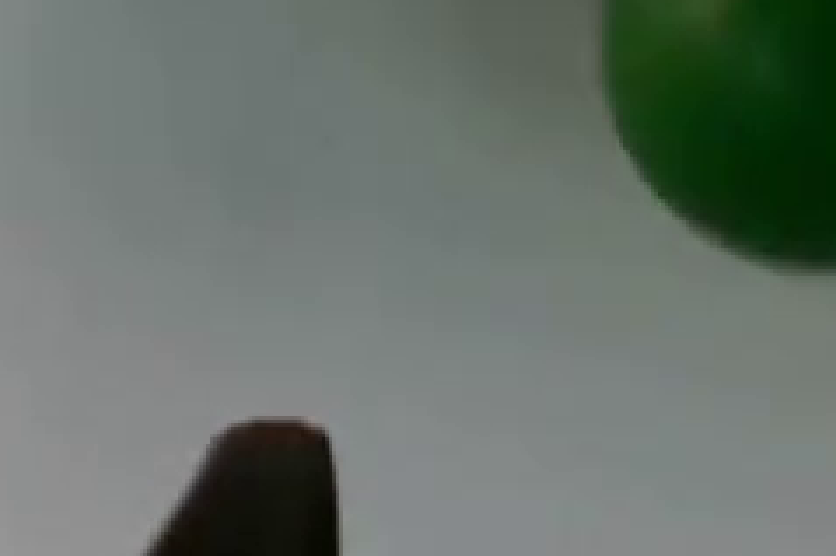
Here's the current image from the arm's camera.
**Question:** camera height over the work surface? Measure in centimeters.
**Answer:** roughly 22.8 centimeters

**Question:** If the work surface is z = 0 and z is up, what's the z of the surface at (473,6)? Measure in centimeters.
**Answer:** roughly 0.0 centimeters

